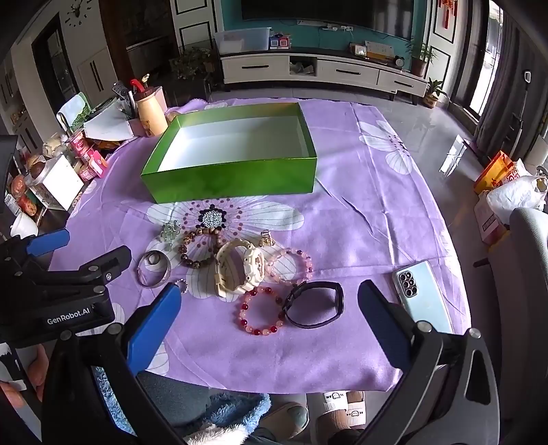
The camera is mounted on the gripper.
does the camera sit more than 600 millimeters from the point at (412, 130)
yep
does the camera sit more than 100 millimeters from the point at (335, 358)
yep
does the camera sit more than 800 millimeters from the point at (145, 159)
nope
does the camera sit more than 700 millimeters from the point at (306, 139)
nope
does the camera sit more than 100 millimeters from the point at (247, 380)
yep
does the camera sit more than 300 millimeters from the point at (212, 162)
yep
